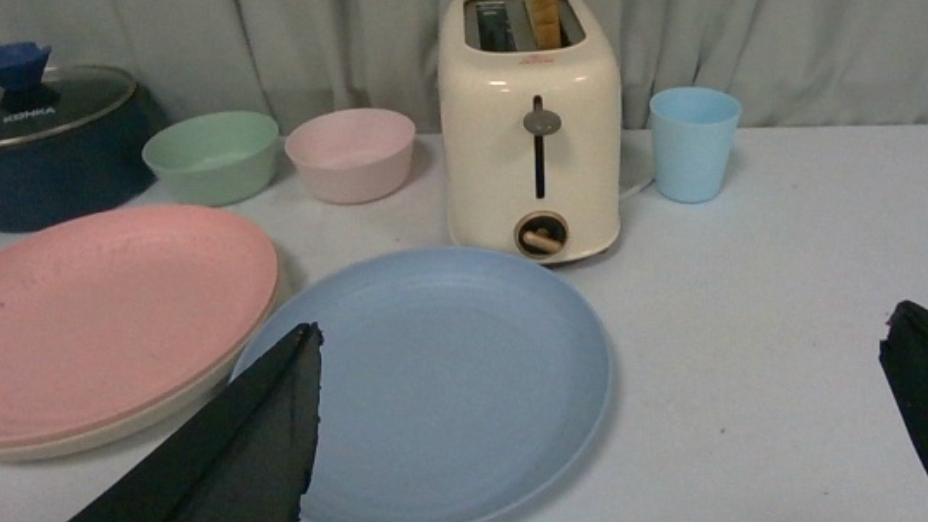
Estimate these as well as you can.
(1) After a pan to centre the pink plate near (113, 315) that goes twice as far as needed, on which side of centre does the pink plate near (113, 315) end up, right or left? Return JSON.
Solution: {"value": "right"}
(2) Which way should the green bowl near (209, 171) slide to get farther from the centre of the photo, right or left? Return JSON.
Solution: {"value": "left"}
